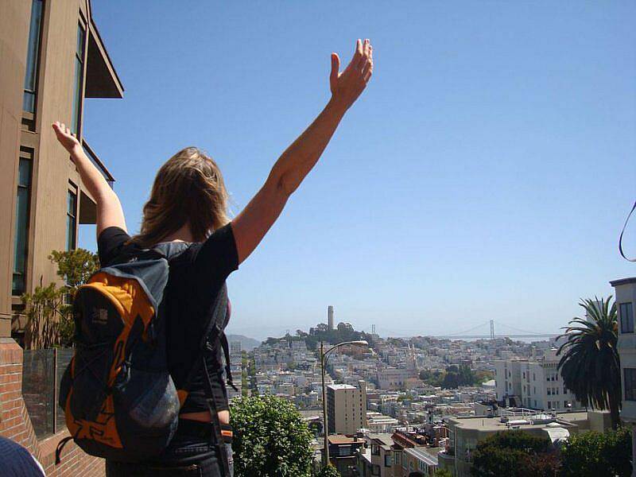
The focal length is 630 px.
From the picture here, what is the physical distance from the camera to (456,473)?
50906mm

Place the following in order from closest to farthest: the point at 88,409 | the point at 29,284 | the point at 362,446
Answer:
1. the point at 88,409
2. the point at 29,284
3. the point at 362,446

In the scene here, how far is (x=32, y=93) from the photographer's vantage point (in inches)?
415

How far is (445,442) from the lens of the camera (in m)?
65.2

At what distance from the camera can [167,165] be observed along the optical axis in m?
1.86

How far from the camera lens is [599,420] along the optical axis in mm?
54219

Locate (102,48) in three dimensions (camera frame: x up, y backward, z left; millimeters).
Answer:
(4649, -15438, 5251)

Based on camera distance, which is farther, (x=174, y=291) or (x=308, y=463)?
(x=308, y=463)

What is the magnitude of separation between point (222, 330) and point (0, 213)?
8168 mm

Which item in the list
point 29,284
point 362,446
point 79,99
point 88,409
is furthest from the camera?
point 362,446

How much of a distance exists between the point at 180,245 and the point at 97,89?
54.9 feet

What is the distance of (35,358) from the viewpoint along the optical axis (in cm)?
791

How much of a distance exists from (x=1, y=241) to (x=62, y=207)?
3411 mm

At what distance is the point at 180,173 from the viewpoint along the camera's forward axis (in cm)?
181

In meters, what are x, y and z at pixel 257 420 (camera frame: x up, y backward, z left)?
(-4.06, -14.12, 1.34)

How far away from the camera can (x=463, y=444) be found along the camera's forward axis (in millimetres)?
50281

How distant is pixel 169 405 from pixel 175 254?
1.37 feet

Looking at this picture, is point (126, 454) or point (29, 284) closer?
point (126, 454)

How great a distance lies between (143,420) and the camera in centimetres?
138

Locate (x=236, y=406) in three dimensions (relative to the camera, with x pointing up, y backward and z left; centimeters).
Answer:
(-396, -1488, 192)

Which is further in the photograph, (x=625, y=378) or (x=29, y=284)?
(x=625, y=378)

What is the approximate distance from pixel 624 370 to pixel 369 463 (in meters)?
40.6

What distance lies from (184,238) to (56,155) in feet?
34.9
